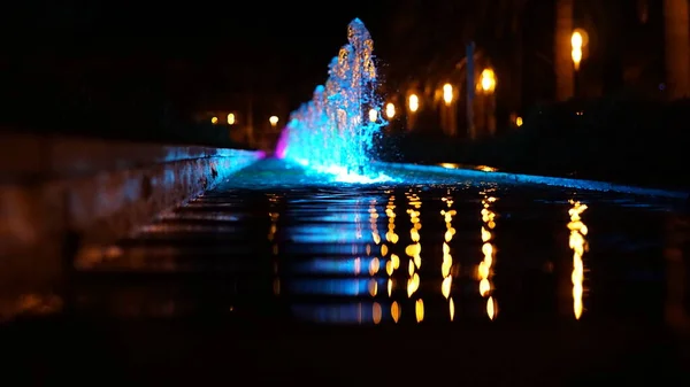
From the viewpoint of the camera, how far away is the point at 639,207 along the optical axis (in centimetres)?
1504

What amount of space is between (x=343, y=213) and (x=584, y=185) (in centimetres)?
744

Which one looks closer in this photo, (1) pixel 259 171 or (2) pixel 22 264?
(2) pixel 22 264

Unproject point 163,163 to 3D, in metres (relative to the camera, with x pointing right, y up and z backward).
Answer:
(-2.63, 0.43, -14.30)

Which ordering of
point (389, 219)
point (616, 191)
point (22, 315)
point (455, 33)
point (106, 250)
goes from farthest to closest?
point (455, 33), point (616, 191), point (389, 219), point (106, 250), point (22, 315)

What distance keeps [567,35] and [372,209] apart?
21872 millimetres

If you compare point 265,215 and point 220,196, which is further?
point 220,196

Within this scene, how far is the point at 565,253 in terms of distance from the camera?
9.69 meters

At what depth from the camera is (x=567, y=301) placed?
279 inches

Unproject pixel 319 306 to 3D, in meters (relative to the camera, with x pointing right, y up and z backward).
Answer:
(-0.18, -0.79, -6.92)

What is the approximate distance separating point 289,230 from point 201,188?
28.5 feet

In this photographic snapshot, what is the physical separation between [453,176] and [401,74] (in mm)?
27875

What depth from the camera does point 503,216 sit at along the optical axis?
45.5 ft

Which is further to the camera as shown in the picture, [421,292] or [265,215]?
[265,215]

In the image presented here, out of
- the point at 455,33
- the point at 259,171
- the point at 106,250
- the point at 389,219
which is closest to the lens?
the point at 106,250

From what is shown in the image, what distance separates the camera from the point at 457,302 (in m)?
7.09

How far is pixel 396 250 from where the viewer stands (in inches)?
393

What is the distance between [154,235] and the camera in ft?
36.1

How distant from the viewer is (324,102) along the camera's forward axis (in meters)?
47.7

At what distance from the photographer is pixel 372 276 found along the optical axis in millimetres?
8273

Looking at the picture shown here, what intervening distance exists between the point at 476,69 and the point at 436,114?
14555mm

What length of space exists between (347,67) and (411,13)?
1349 centimetres

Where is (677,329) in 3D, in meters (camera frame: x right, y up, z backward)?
(2.07, -0.84, -6.14)
